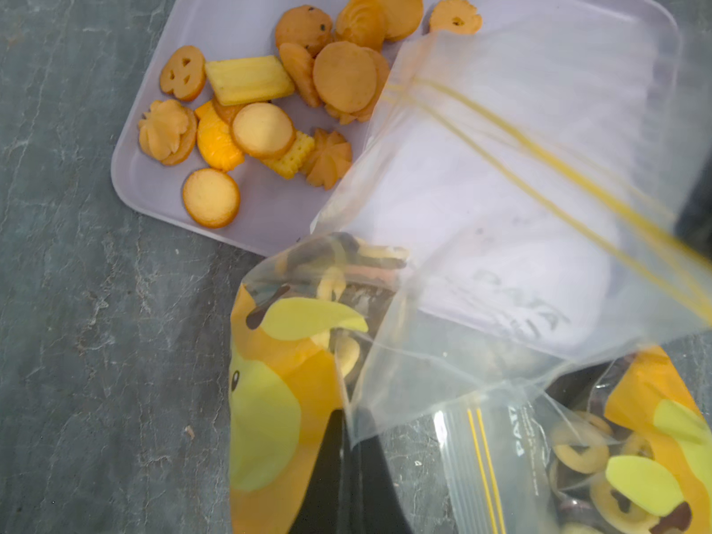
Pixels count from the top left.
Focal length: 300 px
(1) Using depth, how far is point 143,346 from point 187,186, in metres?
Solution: The distance is about 0.113 m.
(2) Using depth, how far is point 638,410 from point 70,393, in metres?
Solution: The distance is about 0.364 m.
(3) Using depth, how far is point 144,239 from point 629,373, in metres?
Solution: The distance is about 0.340 m.
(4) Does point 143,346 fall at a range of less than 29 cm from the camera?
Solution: Yep.
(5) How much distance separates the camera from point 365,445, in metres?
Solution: It's about 0.078 m away.
